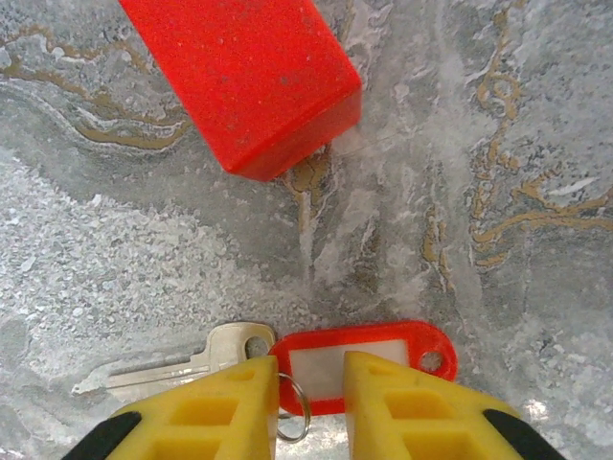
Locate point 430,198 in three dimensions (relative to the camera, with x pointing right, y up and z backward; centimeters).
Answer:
(3.0, 0.8, -9.2)

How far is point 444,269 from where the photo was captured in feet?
0.30

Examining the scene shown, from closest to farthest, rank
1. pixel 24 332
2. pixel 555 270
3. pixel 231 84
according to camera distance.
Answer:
pixel 231 84 < pixel 555 270 < pixel 24 332

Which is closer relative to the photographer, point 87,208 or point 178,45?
point 178,45

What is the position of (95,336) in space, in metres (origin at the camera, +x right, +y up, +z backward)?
(-0.061, -0.031, -0.107)

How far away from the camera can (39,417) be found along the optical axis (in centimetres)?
11.2

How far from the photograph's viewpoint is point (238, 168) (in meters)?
0.07

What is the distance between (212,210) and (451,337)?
7.0 centimetres

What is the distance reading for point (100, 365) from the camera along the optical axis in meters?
0.11

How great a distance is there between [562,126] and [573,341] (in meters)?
0.05

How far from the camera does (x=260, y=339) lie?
10.0cm

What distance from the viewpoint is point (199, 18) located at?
0.216 feet

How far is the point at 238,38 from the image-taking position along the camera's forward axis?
65mm

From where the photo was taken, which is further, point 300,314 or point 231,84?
point 300,314

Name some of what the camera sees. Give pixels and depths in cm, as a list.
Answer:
- table (498, 192): 8.9 cm
- red key (326, 363): 9.4 cm

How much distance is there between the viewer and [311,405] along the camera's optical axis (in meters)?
0.10

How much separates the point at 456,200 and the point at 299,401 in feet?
0.21

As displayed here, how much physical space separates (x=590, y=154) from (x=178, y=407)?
4.10 inches
